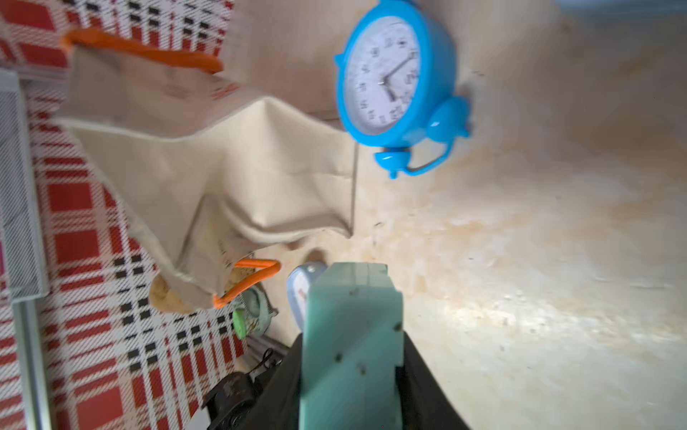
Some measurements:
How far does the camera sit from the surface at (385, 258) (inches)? 10.8 inches
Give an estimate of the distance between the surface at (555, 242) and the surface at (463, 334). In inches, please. 4.2 inches
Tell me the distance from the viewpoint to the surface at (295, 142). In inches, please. 9.6 inches
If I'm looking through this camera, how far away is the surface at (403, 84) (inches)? 8.0 inches
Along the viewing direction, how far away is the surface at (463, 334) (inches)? 8.4 inches
